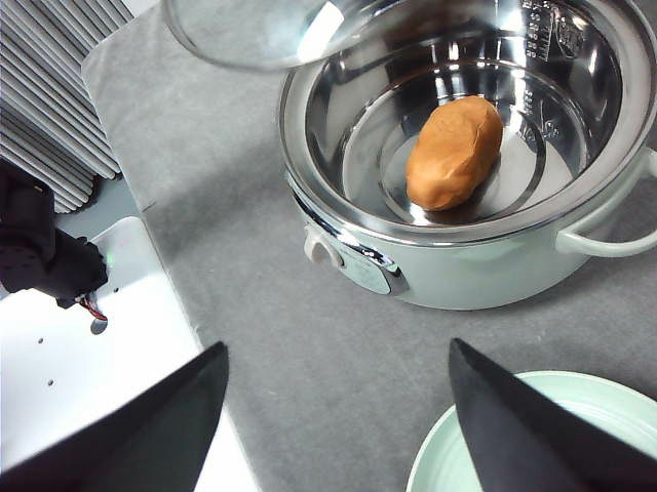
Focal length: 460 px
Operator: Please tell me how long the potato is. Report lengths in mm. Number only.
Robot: 89
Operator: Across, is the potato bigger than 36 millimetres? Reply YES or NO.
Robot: YES.
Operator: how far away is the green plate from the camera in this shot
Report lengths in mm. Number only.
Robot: 303
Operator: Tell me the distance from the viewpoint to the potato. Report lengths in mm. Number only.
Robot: 318
